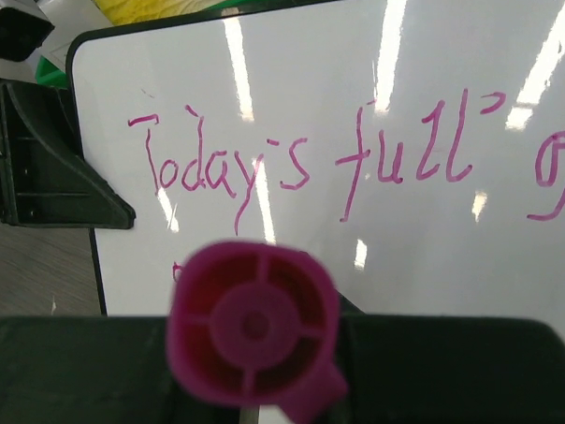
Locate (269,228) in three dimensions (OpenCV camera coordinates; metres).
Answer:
(-0.007, 0.010, 0.218)

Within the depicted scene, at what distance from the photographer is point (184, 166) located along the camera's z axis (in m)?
0.236

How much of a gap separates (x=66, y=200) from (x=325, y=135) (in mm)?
189

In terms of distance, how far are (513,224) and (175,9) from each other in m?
0.440

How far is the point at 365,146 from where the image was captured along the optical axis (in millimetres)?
186

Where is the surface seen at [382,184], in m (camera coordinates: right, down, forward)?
(0.051, -0.014, 0.186)

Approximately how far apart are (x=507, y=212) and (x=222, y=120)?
0.519 feet

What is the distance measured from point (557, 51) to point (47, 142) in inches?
11.43

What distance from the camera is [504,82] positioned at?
6.14 inches

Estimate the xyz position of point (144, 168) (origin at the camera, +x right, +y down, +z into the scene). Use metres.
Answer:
(-0.094, -0.030, 0.250)

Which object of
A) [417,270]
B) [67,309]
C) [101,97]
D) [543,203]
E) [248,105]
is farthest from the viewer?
[67,309]

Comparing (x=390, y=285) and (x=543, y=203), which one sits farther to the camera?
(x=390, y=285)

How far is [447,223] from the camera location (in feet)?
0.577

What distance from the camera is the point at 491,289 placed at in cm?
17.2

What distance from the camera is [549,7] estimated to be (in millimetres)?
146

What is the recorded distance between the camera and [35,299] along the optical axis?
43.2 cm

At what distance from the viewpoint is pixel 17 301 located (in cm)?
44.1

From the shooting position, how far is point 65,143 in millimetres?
264

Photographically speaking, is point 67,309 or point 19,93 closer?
point 19,93

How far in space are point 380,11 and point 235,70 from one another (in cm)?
8.3

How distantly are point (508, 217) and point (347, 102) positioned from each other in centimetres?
9.3

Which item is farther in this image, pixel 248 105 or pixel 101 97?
pixel 101 97

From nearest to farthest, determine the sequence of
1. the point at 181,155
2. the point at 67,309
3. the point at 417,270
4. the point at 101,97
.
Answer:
the point at 417,270 → the point at 181,155 → the point at 101,97 → the point at 67,309
